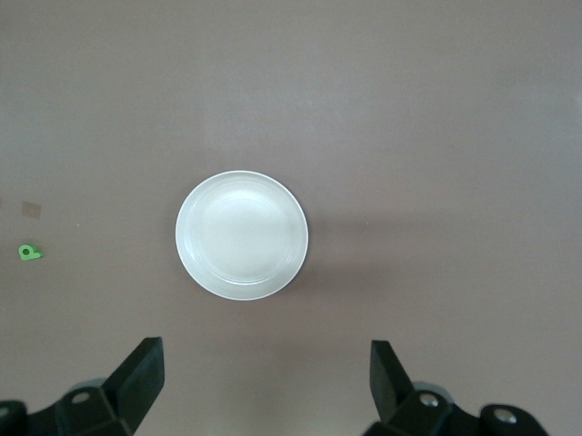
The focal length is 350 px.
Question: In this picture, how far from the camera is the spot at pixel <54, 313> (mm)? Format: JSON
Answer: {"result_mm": 579}

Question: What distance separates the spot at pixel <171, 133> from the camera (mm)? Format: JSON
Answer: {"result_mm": 525}

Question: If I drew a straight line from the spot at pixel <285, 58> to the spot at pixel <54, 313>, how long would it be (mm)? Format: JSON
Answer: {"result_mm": 553}

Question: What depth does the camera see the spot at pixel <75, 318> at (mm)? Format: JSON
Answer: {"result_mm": 579}

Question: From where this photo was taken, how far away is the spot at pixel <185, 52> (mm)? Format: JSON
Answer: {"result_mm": 504}

